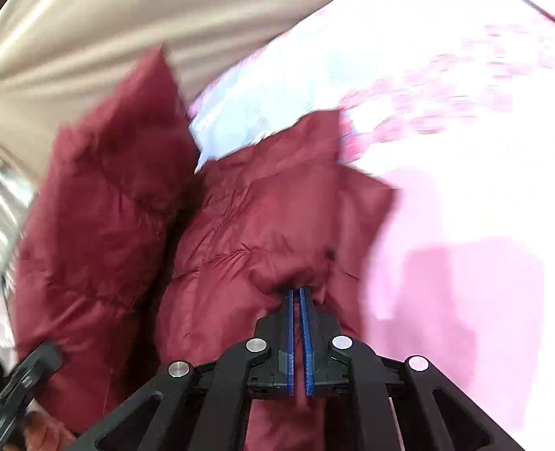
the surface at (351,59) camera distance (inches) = 9.1
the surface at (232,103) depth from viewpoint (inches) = 14.4
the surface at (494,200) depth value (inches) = 3.9
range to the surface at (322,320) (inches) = 3.6
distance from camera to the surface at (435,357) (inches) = 3.5
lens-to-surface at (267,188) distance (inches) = 6.0
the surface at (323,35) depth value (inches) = 11.2
